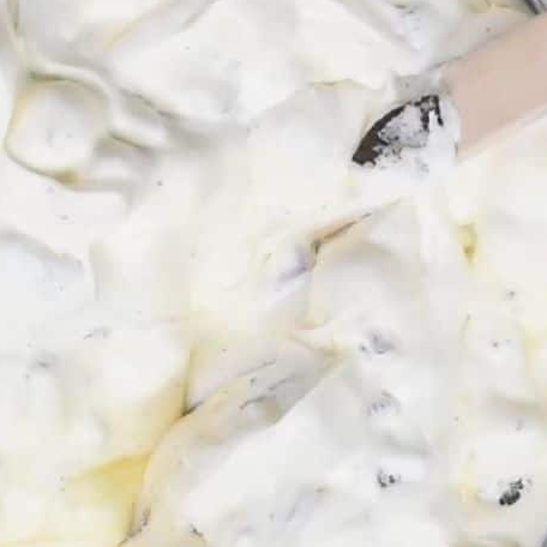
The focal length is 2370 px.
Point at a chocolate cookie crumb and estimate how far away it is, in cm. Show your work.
Location: (401, 130)
Edge pixels: (353, 160), (442, 102)
Apparent size = √((442 − 353)² + (160 − 102)²) = 106 px
True size ≈ 1.9 cm
Distance from the camera = focal length × true size / apparent size = 2370 × 1.9 / 106 = 42.5 cm
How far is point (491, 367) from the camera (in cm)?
45.9
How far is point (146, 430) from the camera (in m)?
0.461
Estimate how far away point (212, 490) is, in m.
0.448
